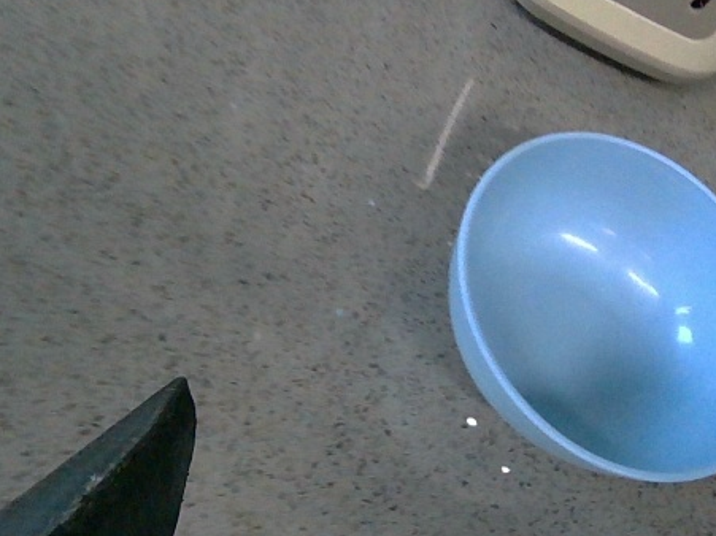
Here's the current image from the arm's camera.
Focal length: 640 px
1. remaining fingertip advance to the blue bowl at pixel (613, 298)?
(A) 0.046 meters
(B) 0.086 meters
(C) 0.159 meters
(C) 0.159 meters
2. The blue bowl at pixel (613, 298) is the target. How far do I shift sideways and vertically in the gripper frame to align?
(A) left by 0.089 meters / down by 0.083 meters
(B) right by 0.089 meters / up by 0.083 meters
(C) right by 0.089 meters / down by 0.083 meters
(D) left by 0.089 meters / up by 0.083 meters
(C) right by 0.089 meters / down by 0.083 meters
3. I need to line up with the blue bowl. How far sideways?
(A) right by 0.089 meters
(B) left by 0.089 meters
(A) right by 0.089 meters
